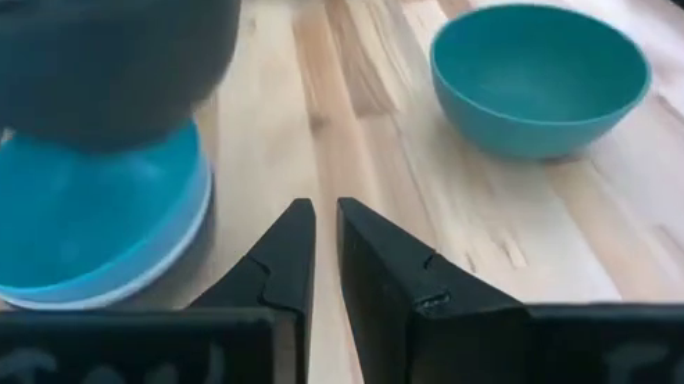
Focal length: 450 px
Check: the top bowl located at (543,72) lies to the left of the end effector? No.
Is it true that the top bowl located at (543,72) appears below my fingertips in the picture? No.
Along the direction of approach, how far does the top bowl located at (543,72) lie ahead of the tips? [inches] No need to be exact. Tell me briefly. Estimated 12 inches.
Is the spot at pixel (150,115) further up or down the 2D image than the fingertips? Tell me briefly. The spot at pixel (150,115) is further up in the 2D image.
